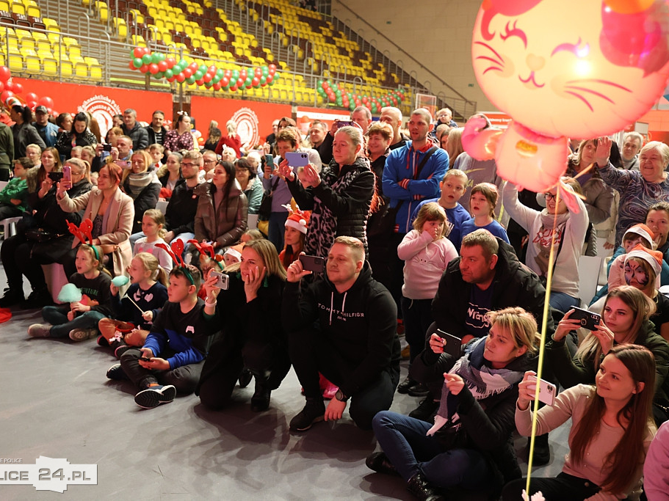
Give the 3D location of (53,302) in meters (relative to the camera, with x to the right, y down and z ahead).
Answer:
(-2.25, 0.42, 4.98)

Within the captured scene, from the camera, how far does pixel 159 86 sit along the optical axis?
11.2 metres

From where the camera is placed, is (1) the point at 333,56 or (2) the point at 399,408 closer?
(2) the point at 399,408

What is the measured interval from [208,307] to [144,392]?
1.80ft

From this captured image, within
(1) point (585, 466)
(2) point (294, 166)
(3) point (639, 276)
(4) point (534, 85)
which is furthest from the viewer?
(2) point (294, 166)

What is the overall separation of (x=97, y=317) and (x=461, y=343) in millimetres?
2689

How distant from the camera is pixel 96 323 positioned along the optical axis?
4.31 m

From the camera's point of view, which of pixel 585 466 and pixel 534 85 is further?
pixel 585 466

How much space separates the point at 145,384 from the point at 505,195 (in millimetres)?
2381

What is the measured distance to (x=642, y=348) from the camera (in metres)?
2.19

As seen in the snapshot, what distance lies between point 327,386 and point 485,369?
1.20m

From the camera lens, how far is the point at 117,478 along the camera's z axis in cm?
260

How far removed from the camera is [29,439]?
290 cm

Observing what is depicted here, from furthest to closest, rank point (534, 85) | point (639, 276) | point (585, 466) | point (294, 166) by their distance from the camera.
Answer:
point (294, 166) > point (639, 276) > point (585, 466) > point (534, 85)

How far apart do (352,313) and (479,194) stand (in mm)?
1058

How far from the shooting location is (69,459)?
2.73 meters

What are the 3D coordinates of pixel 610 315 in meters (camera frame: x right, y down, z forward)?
(1.14, 0.27, 2.57)

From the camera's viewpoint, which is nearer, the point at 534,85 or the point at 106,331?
the point at 534,85

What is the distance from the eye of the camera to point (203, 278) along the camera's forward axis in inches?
203

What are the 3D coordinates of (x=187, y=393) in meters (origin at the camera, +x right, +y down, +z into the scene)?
(-0.82, 0.80, 3.48)

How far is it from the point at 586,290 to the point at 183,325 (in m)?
2.70

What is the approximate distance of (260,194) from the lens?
5.59m

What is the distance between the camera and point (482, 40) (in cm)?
161
